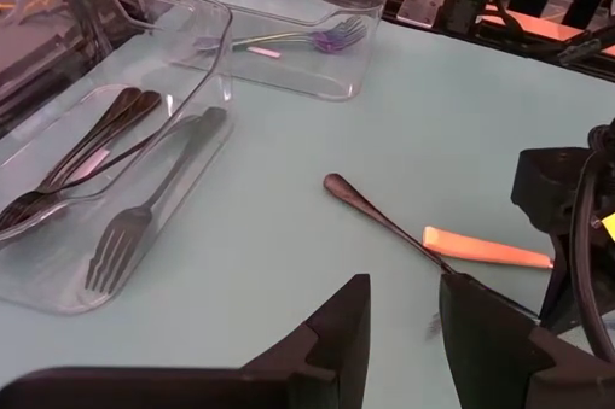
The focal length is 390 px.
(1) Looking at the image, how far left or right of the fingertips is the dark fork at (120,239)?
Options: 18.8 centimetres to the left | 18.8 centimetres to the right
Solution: 18.8 centimetres to the left
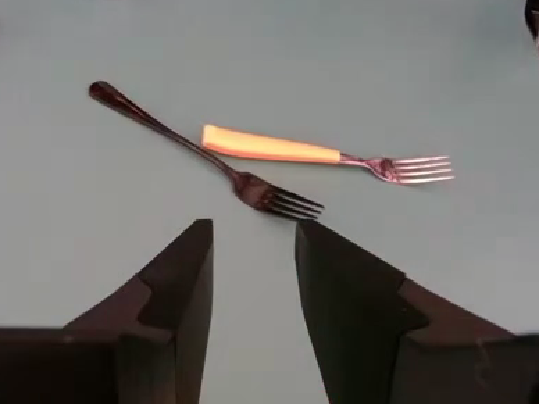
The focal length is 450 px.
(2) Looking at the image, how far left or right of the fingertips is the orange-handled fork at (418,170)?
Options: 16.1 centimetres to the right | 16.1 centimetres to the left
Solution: 16.1 centimetres to the right
